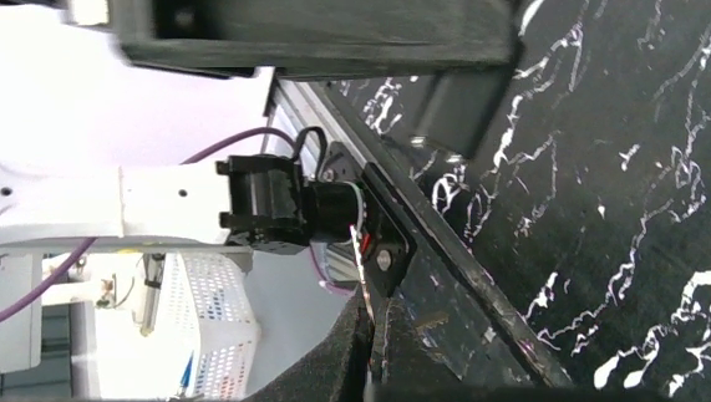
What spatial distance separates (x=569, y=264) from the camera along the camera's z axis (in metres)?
0.33

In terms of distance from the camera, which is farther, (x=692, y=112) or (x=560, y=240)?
(x=560, y=240)

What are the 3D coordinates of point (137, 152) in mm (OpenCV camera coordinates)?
(-301, -66, 788)

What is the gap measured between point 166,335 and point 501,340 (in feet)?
3.59

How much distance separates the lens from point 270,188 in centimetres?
48.3

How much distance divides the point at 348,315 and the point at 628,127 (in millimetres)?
248

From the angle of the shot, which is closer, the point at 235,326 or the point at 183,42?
the point at 183,42

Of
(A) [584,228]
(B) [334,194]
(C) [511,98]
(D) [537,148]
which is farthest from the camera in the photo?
(B) [334,194]

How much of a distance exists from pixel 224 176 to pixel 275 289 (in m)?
0.35

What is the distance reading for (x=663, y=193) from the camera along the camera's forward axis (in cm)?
27.8

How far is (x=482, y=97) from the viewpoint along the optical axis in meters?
0.13

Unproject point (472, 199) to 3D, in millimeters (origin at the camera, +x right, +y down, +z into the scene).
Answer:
(92, -1, 417)

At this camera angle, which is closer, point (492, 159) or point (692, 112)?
point (692, 112)

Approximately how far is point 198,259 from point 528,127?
2.254 ft

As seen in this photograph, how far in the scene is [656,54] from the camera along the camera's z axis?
0.944ft

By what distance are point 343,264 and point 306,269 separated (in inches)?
3.91

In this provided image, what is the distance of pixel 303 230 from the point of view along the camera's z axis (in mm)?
503

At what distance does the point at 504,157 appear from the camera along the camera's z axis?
0.39 m

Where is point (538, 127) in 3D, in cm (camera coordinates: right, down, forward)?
(12.4, -5.0, 36.1)

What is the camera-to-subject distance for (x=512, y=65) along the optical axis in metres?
0.12

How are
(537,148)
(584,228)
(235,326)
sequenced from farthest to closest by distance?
1. (235,326)
2. (537,148)
3. (584,228)

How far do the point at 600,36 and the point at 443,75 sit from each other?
0.788ft

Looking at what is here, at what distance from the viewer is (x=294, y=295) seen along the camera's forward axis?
72.3 centimetres
